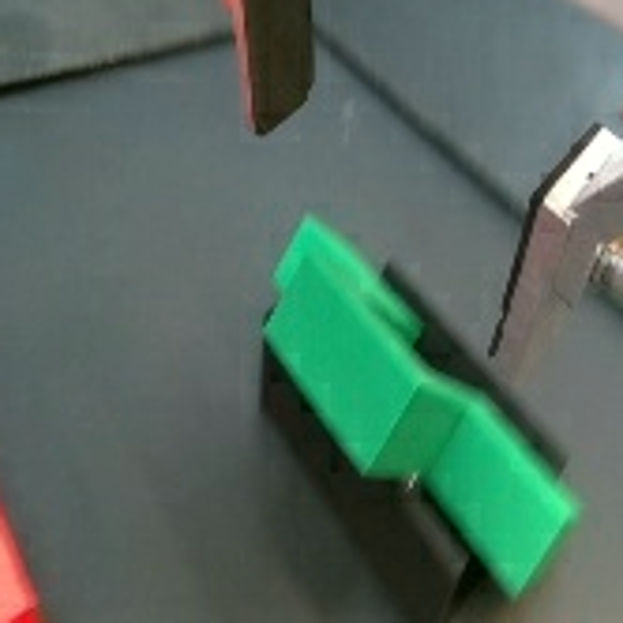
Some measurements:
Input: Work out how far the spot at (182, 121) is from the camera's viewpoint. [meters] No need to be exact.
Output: 0.44
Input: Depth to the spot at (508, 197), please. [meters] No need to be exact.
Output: 0.43
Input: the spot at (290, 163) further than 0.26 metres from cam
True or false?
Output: True.
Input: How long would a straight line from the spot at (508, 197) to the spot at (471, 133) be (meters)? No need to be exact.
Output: 0.05
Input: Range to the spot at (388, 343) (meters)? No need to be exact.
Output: 0.20
